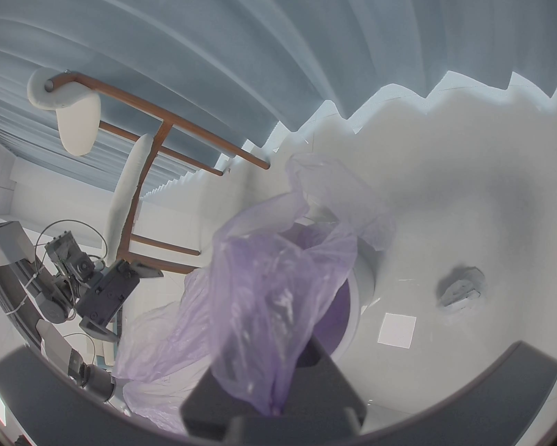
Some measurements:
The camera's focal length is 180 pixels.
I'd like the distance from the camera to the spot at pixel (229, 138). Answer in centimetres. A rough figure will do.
Close to 67 cm.
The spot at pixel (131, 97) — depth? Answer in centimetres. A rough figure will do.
Depth: 29 cm.
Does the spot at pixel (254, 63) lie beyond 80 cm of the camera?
Nope.
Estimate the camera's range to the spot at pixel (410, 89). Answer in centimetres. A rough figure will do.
33 cm, roughly.
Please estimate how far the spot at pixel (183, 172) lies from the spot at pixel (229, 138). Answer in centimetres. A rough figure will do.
Estimated: 66 cm.
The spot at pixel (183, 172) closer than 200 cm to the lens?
Yep.
